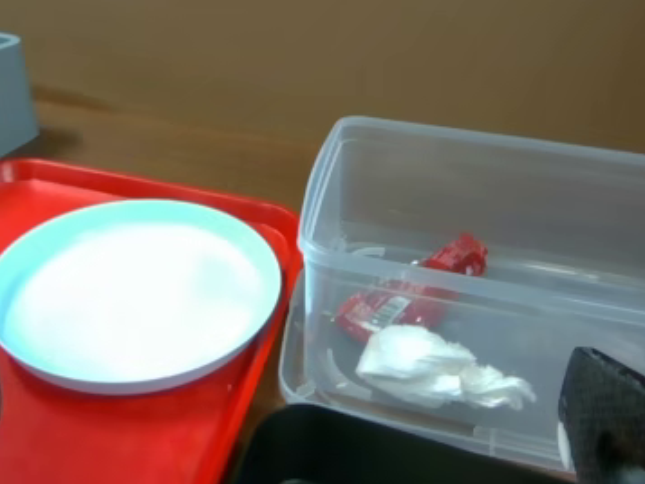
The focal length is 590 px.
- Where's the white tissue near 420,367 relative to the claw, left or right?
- right
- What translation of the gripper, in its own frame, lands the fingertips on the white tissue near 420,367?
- right by 2.7 inches, down by 5.8 inches, forward by 6.0 inches
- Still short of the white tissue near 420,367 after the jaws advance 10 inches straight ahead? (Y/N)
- N
